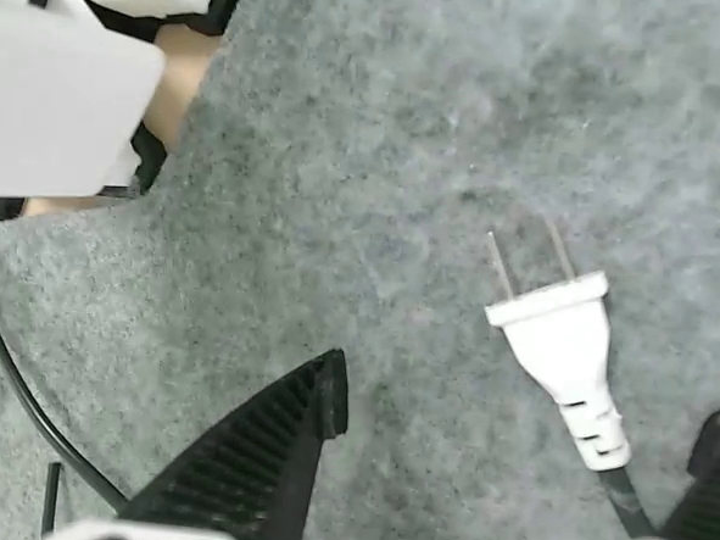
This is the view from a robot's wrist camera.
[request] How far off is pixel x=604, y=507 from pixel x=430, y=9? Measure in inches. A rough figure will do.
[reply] 5 in
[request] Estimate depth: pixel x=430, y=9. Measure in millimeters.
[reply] 126 mm
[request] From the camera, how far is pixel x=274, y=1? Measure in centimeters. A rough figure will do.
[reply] 14 cm
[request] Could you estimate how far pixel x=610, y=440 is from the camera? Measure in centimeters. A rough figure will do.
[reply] 12 cm
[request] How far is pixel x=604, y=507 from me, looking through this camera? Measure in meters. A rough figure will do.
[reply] 0.13 m
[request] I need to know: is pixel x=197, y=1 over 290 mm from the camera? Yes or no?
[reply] no
